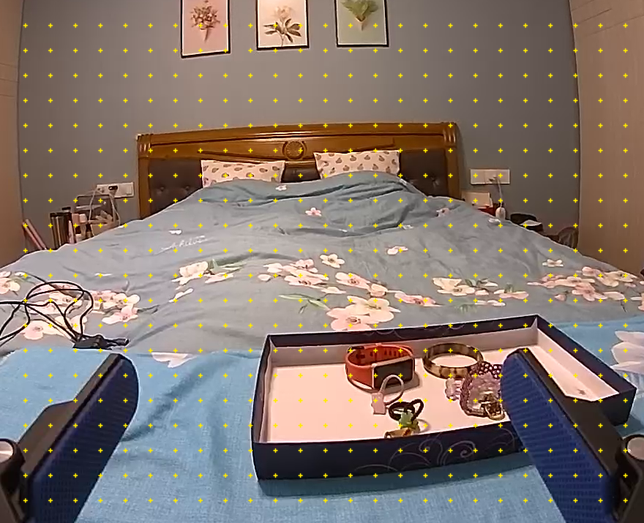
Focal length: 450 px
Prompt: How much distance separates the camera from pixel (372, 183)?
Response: 2.10m

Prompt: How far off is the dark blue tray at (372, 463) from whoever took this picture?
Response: 0.28m

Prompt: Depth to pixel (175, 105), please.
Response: 2.37m

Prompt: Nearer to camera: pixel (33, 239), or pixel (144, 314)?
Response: Pixel (144, 314)

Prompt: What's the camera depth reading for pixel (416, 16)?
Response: 2.26m

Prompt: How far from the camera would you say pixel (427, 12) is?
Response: 2.25m

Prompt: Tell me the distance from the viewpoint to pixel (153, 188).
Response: 2.38m

